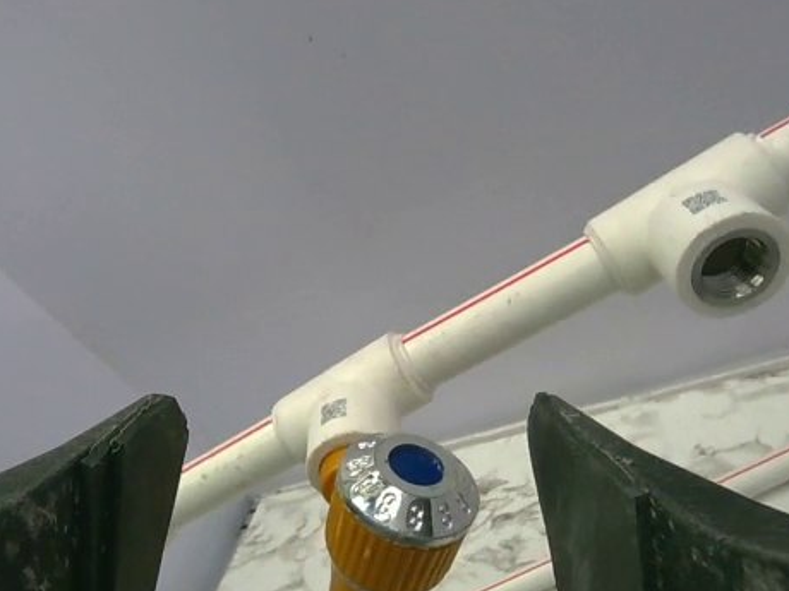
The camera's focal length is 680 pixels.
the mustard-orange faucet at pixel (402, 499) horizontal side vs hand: Right
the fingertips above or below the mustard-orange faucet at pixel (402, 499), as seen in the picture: Above
